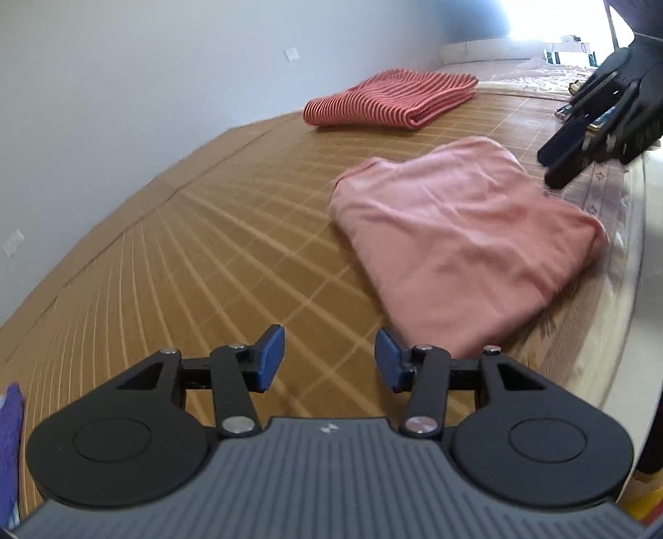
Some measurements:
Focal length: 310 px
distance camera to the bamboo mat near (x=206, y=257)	14.0 in
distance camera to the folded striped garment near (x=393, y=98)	17.8 in
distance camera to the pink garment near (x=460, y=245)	6.8 in
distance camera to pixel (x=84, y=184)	47.0 in
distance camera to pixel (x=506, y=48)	77.8 in
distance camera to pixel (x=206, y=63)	55.8 in
